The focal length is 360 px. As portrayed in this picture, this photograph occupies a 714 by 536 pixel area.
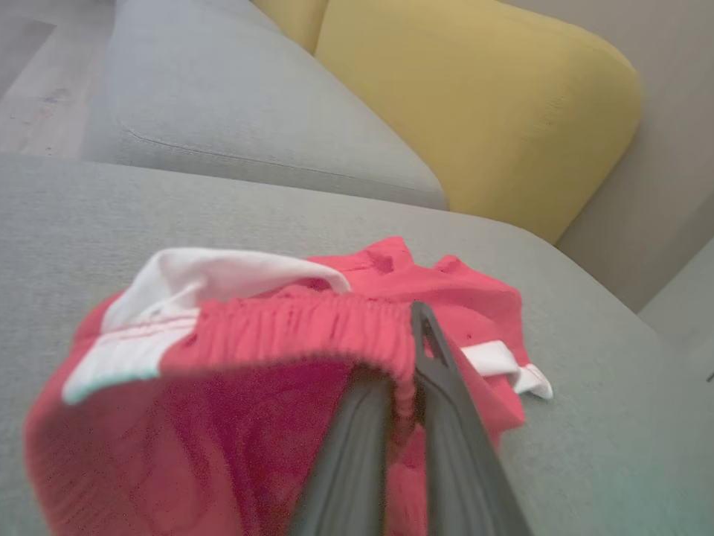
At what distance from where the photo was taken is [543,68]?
0.60m

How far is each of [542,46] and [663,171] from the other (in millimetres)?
356

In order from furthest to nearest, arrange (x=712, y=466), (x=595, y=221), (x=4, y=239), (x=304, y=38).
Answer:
(x=304, y=38), (x=595, y=221), (x=712, y=466), (x=4, y=239)

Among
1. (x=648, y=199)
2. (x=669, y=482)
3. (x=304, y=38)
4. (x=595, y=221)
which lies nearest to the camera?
(x=669, y=482)

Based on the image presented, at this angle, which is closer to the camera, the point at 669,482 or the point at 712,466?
the point at 669,482

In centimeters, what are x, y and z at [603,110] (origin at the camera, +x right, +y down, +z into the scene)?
(44.2, -28.6, 60.6)

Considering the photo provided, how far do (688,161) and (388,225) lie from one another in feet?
2.21

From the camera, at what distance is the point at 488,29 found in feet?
2.34

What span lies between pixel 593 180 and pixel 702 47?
30.8 centimetres

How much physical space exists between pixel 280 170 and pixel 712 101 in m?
0.79

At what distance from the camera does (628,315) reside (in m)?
0.44

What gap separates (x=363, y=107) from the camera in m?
0.91

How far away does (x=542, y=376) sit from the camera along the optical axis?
246mm

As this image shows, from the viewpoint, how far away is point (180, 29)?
0.83 m

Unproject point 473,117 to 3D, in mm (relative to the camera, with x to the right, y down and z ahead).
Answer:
(232, -300, 711)

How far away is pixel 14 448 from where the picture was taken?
0.13 metres

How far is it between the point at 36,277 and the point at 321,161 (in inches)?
16.67

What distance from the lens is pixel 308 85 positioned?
0.83 m

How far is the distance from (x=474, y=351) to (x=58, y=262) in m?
0.23

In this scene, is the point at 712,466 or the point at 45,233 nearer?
the point at 45,233

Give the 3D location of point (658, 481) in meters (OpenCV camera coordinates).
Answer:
(0.220, 0.156, 0.227)

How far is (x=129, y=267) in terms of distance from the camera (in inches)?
8.42
